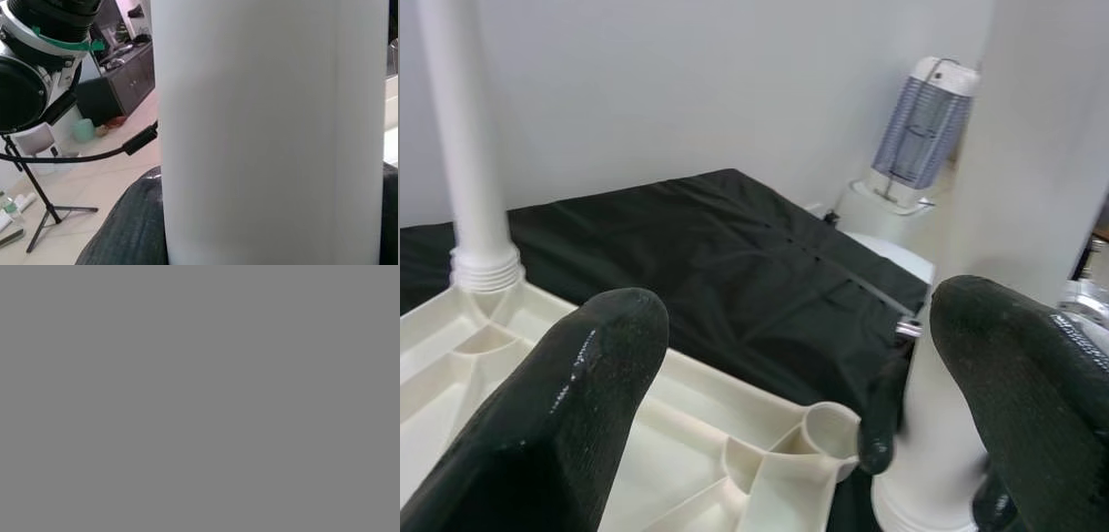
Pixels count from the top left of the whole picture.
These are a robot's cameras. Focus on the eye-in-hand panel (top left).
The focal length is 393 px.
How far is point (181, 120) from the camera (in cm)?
5.9
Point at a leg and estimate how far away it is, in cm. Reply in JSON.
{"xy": [268, 130], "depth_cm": 5.5}
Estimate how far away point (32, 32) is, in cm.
26.5
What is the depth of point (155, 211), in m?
0.07
